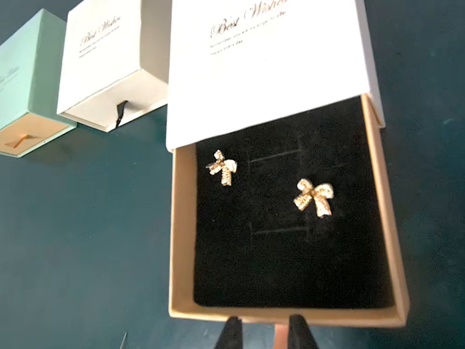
Tell me where the small glinting earring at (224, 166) is, measured from the fingertips: x, y, z in mm, camera axes x right, y down, z forward.
[-17, -52, 47]

